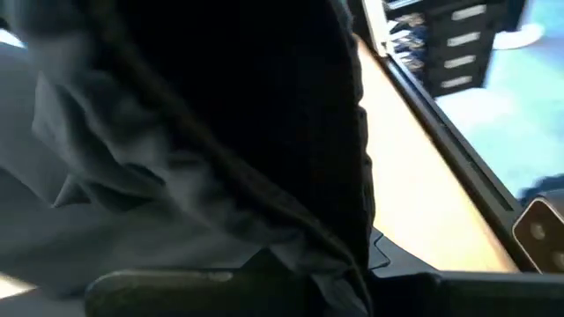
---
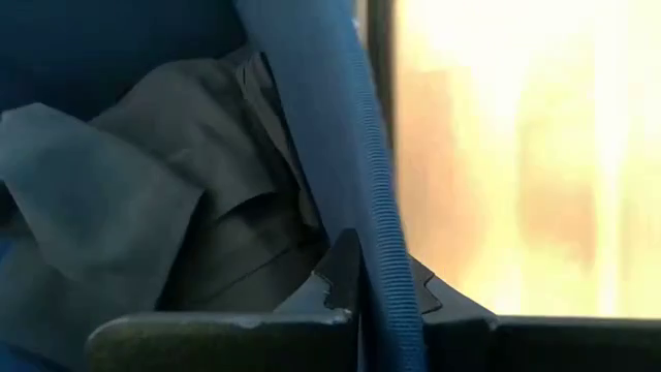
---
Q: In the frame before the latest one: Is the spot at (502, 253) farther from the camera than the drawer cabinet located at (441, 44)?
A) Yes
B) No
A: B)
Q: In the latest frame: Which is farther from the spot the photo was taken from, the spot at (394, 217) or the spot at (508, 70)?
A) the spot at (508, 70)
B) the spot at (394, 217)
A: A)
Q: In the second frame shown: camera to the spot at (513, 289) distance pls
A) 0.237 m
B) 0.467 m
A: A)
